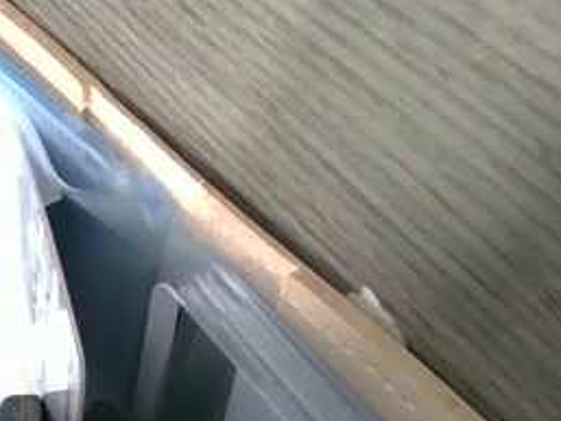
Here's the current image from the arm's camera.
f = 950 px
Is the point at x=459, y=186 nearer than 8 inches to the camera or not? -> yes
Is the whitish credit card near x=252, y=400 nearer than 8 inches to the camera or not? -> yes
Is the point at x=359, y=217 nearer than 10 inches to the camera or not? -> yes
Is the point at x=450, y=330 nearer than 6 inches to the camera or not? -> yes
Is the point at x=40, y=195 nearer than 8 inches to the camera or not? -> yes
Is the point at x=387, y=243 nearer than 6.9 inches to the camera or not? -> yes
